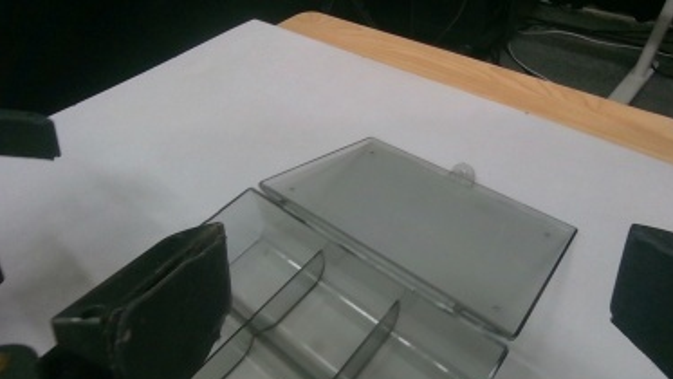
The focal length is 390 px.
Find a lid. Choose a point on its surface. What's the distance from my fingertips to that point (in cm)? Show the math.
Where the fingertips would meet: pixel (411, 239), depth: about 11.2 cm
Lid: pixel (448, 235), depth: about 27.3 cm
Forward = object depth - fingertip depth = 27.3 - 11.2 = 16.1 cm
Right of the fingertips: about 3.9 cm
Down from the fingertips: about 0.7 cm
Straight-line distance = sqrt(forward^2 + right^2 + down^2) = sqrt(16.1^2 + 3.9^2 + 0.7^2) = 16.6 cm
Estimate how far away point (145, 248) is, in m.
0.28
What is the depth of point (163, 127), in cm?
38.1
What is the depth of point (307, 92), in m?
0.40
